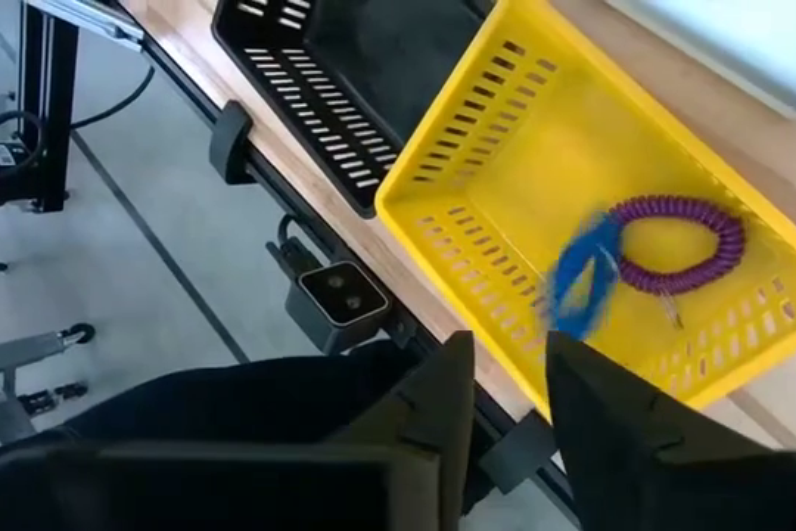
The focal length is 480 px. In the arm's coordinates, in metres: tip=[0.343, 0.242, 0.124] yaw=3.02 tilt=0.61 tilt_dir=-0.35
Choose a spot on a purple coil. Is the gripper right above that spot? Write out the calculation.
Purple coil: at (674, 242)
Where the gripper would land: (654, 253)
Gap right in the image ≈ 0.008 m
Gap up in the image ≈ 0.006 m
Image right, in the arm's axes = (cos(yaw), sin(yaw)) = (cos(3.02), sin(3.02)) = (-0.993, 0.121)
Image up, in the arm's axes = (-sin(yaw), cos(yaw)) = (-0.121, -0.993)
Move = gap right * image right + gap up * image up = 0.008 * (-0.993, 0.121) + 0.006 * (-0.121, -0.993) = (-0.009, -0.005) m
New position = tip + move = (0.343, 0.242) + (-0.009, -0.005) = (0.334, 0.237) m
Distance to move = sqrt((-0.009)^2 + (-0.005)^2) = 0.010 m
Lined up (within 0.02 m)? 0.010 < 0.02, so yes
